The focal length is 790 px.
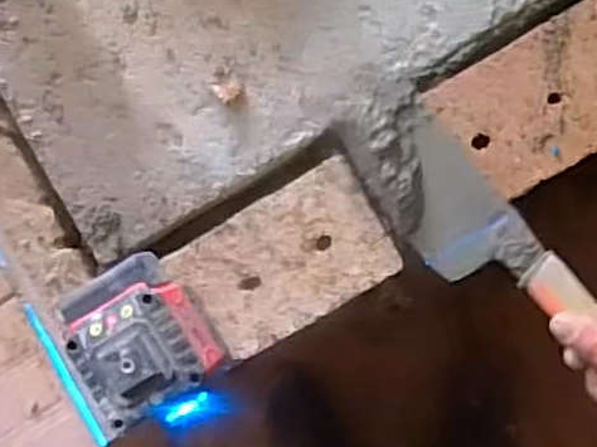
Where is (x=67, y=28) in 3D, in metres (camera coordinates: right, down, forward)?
(-0.198, -0.167, 0.672)

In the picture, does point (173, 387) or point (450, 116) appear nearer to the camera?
point (173, 387)

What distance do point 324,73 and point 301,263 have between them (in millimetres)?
157

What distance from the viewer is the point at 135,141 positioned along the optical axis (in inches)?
26.30

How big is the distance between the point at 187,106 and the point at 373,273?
20.8cm

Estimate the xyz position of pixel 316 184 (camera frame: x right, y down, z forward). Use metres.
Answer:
(0.015, -0.032, 0.649)

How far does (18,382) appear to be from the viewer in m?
0.66

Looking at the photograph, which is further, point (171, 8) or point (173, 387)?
point (171, 8)

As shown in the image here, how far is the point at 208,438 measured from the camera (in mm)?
1298

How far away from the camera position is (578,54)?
628 millimetres

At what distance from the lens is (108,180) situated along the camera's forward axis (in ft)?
2.19

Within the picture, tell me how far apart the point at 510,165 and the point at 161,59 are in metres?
0.30

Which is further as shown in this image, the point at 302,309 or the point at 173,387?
the point at 302,309

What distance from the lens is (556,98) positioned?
0.63 m

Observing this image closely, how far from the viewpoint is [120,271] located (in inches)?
22.89

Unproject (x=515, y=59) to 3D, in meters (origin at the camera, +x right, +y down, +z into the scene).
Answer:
(0.171, -0.129, 0.632)

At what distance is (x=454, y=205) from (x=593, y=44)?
166 millimetres

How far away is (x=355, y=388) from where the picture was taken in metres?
1.26

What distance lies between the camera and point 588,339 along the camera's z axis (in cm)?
55.2

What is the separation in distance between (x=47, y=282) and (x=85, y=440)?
5.38 inches

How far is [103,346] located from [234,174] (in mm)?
185
